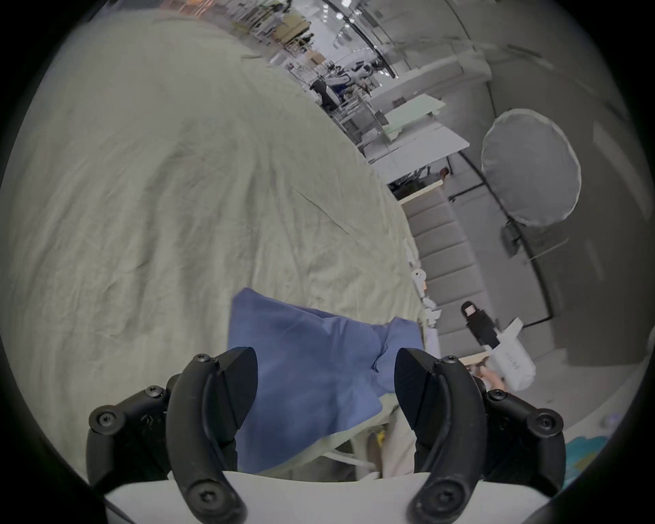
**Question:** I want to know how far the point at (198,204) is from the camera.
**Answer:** Estimated at 15.3 cm.

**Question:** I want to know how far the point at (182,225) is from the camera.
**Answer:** Estimated at 13.5 cm.

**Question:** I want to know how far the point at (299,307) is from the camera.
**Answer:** Estimated at 21.6 cm.

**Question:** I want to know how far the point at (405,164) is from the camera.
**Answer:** Estimated at 277.1 cm.

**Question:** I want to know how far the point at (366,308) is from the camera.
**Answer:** Estimated at 35.3 cm.

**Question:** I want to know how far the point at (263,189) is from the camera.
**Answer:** Estimated at 23.3 cm.

